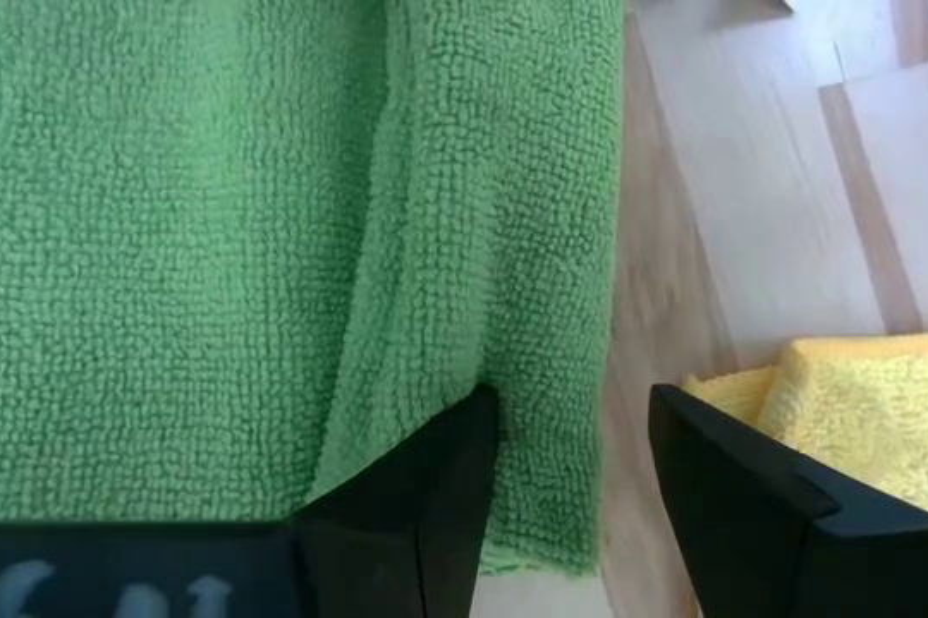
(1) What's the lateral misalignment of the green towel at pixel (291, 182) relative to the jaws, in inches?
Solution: Left 2.4 inches.
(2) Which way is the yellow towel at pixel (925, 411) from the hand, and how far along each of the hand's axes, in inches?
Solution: Right 3.4 inches, then down 0.4 inches, then forward 0.7 inches.
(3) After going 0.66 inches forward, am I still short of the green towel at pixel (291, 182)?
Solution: Yes.
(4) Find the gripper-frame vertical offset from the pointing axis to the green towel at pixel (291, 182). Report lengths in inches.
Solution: Up 1.6 inches.
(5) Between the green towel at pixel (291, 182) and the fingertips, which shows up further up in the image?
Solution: The green towel at pixel (291, 182).
